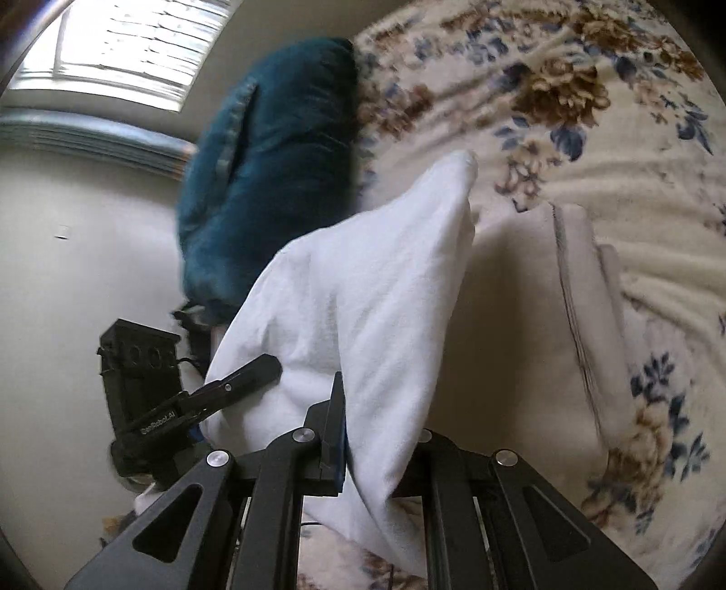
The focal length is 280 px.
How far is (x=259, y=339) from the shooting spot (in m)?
0.20

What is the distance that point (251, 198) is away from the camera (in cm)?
41.6

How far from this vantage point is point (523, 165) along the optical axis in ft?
0.89

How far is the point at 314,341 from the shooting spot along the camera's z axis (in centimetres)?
16.2

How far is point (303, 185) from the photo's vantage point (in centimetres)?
41.4

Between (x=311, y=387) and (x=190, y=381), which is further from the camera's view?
(x=190, y=381)

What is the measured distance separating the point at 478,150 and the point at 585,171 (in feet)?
0.49

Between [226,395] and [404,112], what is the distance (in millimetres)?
501

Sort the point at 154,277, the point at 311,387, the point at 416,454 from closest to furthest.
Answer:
the point at 416,454 → the point at 311,387 → the point at 154,277

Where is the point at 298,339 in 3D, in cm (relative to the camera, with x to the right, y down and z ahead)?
(-4.8, 2.1, 17.6)

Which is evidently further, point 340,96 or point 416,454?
point 340,96

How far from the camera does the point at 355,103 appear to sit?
1.593ft

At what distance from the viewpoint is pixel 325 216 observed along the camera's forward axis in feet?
1.43

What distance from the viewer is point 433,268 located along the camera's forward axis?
9.4cm

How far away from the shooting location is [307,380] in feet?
0.54

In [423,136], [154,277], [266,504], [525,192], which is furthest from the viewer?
[154,277]

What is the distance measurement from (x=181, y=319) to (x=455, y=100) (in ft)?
5.29

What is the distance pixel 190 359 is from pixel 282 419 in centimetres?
158.5

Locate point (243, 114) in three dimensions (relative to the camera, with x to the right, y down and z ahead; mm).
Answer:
(-269, -407, 436)

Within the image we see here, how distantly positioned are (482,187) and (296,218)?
0.916 feet

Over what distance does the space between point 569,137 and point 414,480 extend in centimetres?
37.8

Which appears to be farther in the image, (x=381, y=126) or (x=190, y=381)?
(x=190, y=381)

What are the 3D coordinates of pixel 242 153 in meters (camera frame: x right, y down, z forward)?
(-0.253, -0.301, 0.441)
